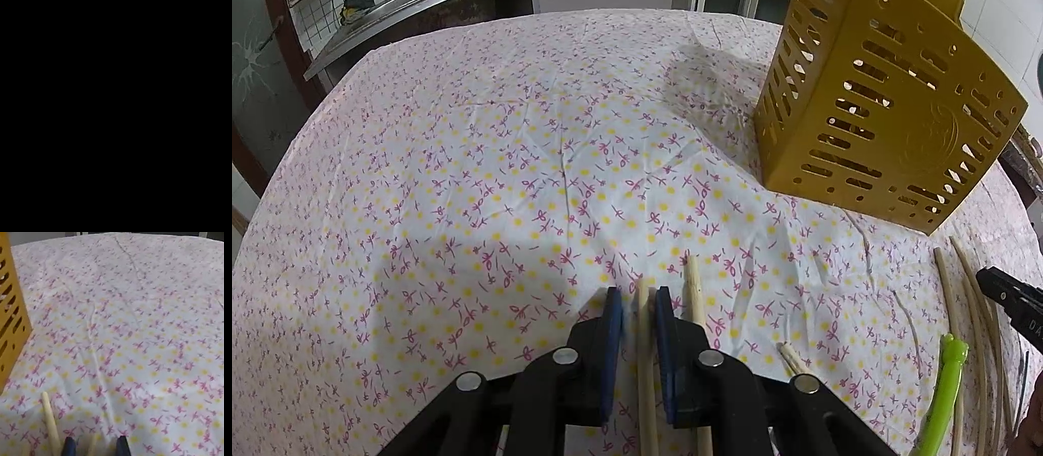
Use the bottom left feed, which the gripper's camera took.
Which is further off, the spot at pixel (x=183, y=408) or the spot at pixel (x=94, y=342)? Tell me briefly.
I think the spot at pixel (x=94, y=342).
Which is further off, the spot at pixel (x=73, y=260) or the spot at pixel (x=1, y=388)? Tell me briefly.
I think the spot at pixel (x=73, y=260).
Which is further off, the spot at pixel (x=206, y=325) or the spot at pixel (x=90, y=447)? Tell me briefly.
I think the spot at pixel (x=206, y=325).
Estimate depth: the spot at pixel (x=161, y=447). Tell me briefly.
Somewhere near 4.6 inches.
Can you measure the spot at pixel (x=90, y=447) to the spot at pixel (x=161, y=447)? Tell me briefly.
About 1.7 inches, straight-line.
